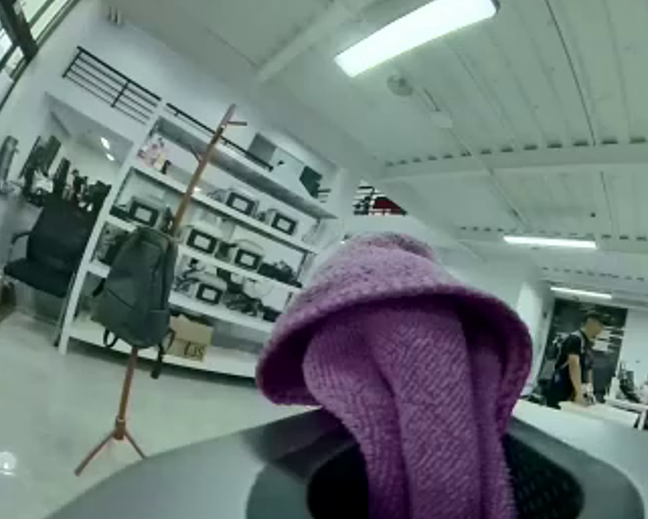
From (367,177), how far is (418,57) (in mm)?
2044

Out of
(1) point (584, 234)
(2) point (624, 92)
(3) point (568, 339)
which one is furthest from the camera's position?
(1) point (584, 234)

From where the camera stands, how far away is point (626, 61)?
1.005m

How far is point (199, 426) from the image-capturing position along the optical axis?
196.2 centimetres

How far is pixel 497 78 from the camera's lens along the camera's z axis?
175.8 centimetres

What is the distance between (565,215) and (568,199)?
43.3 cm

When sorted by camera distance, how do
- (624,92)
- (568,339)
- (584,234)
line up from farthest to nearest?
(584,234) > (568,339) > (624,92)

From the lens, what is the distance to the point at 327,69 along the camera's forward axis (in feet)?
8.649

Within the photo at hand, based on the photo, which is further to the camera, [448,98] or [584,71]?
[448,98]

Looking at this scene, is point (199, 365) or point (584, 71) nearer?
point (584, 71)

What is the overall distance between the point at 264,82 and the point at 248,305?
91.77 inches

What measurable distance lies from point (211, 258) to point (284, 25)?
2030 millimetres

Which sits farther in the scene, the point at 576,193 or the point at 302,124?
the point at 302,124

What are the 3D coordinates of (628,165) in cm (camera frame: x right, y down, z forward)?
(227.7, -75.0, 150.3)

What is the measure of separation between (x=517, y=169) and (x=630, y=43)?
60.74 inches

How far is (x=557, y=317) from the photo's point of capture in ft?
15.736

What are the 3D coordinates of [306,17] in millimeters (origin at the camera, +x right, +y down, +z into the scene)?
(-263, -1872, 2097)

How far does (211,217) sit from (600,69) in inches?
136.29

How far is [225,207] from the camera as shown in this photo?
8.698 ft

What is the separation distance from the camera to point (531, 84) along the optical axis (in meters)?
1.627

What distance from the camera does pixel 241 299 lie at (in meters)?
3.283

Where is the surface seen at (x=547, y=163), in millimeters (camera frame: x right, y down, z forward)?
(1897, -866, 2094)

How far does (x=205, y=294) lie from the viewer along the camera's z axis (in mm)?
2859
